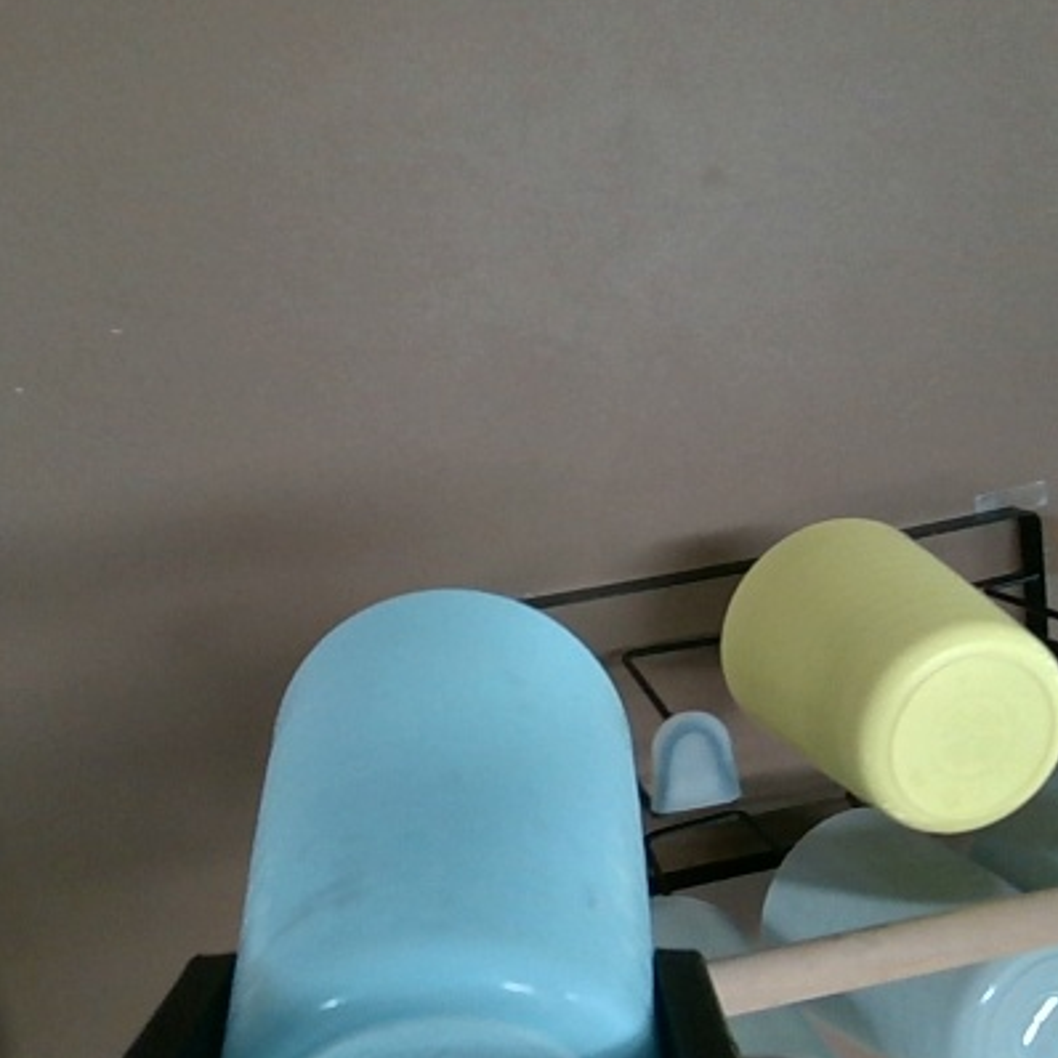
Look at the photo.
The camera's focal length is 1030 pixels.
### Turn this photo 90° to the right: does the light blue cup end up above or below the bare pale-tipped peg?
above

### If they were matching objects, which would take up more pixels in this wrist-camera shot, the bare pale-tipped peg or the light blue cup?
the light blue cup

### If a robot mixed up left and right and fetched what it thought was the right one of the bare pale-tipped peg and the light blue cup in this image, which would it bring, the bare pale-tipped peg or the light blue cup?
the light blue cup

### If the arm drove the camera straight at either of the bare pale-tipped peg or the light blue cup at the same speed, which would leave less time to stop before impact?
the light blue cup

